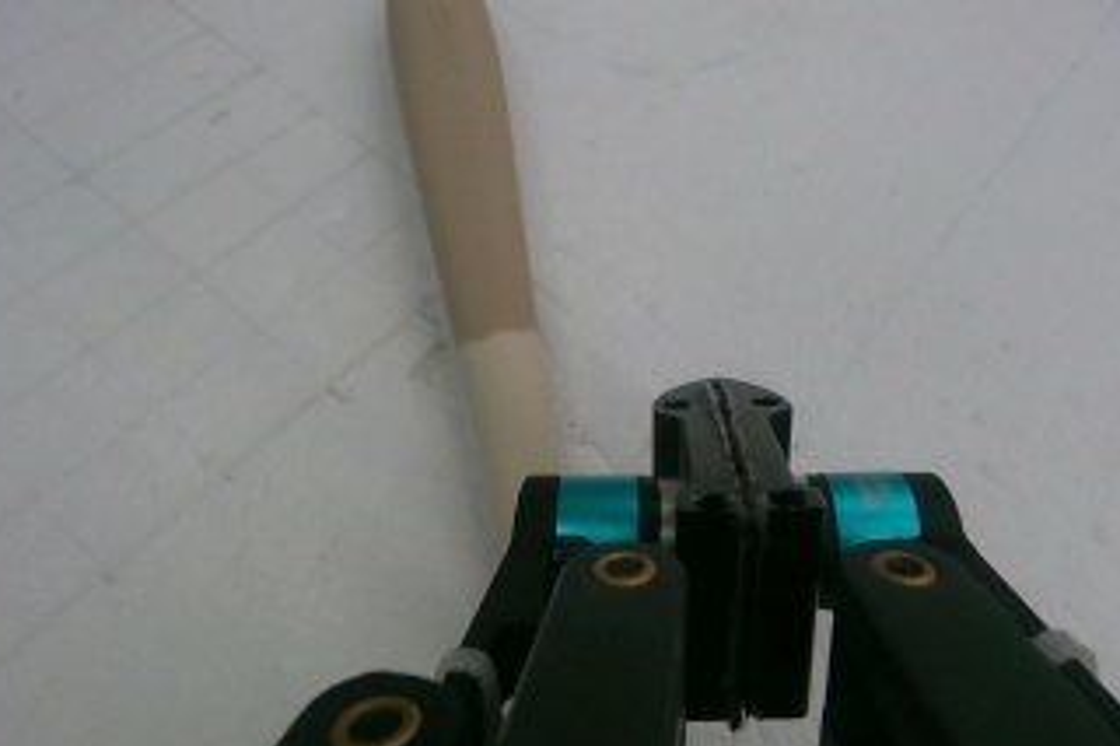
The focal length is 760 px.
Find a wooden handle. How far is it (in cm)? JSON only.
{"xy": [442, 47], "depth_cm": 18.1}
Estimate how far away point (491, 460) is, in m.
0.140
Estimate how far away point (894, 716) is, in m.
0.056
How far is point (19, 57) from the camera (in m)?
0.176
